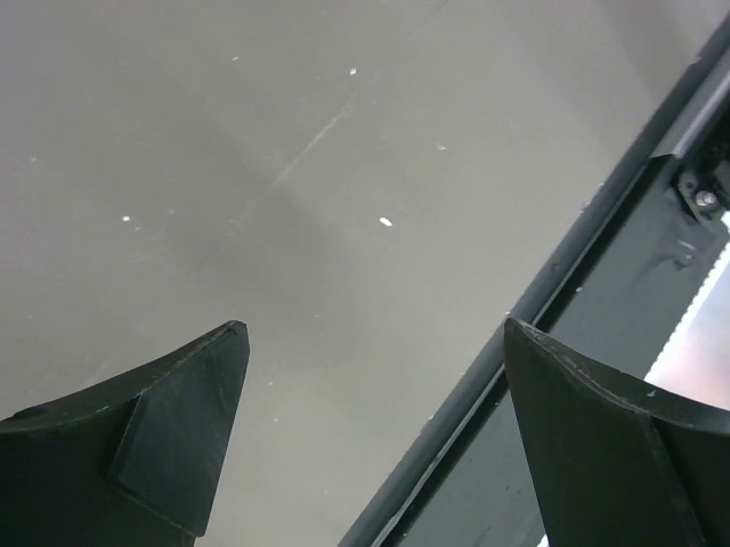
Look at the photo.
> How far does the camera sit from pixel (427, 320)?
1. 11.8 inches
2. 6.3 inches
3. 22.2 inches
1
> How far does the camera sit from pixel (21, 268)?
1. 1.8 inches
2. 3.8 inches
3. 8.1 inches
3
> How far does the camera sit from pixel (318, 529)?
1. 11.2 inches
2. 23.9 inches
1
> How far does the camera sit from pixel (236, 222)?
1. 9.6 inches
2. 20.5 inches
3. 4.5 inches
1
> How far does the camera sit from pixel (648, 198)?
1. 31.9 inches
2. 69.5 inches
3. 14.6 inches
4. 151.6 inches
3
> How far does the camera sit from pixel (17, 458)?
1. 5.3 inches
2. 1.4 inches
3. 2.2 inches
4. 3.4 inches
3
